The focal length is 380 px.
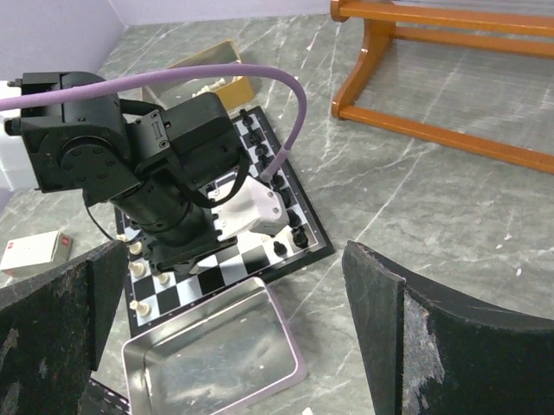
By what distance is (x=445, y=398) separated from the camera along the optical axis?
0.076m

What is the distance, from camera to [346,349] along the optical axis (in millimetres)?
413

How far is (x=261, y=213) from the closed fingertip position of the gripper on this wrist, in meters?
0.223

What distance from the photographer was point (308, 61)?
2.131 ft

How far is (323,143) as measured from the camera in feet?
1.826

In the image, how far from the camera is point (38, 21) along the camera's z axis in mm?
720

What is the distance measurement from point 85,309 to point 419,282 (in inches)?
3.79

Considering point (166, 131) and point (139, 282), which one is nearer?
point (166, 131)

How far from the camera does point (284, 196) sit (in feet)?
1.662

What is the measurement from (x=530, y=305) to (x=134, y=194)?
0.391 meters

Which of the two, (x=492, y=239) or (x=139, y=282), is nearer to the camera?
(x=492, y=239)

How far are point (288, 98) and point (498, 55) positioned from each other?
0.986 feet

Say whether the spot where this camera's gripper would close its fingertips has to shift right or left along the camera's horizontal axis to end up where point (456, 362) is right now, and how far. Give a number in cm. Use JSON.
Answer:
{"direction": "right", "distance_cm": 5.0}

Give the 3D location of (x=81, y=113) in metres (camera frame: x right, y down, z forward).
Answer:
(-0.129, -0.062, 0.238)

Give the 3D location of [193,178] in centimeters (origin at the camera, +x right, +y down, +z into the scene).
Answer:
(-7.1, -2.4, 31.1)

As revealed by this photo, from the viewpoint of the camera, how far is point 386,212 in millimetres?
478

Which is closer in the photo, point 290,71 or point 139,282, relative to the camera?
point 139,282

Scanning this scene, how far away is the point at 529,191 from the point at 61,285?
488mm

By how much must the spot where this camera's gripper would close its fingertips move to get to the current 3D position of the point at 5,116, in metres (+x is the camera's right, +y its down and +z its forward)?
(-0.157, -0.077, 0.077)

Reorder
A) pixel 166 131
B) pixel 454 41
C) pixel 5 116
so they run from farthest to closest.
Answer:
pixel 454 41
pixel 166 131
pixel 5 116

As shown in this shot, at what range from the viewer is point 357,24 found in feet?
2.162

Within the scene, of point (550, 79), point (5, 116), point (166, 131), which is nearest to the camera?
point (5, 116)

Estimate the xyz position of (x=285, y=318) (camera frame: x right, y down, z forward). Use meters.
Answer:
(0.008, 0.126, 0.427)

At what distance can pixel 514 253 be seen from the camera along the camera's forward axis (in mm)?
416

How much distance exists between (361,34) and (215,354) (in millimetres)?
555

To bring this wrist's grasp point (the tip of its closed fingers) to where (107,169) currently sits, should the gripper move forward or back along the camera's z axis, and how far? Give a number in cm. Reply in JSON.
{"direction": "forward", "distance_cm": 10.7}

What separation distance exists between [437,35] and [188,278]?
20.05 inches
